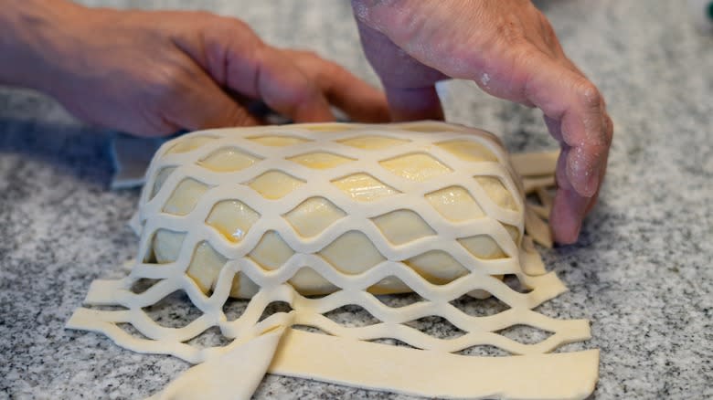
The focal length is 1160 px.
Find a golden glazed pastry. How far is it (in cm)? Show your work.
Position in the image: (345, 180)
Endpoints: (143, 199), (521, 199)
Span in pixels = 521 - 143 = 378 px
Actual span ≈ 20.5 cm
Distance from the camera = focal length · actual span / span in pixels = 1160 · 20.5 / 378 = 62.9 cm
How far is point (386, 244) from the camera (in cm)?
61.4
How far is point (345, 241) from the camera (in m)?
0.62
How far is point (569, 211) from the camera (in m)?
0.66
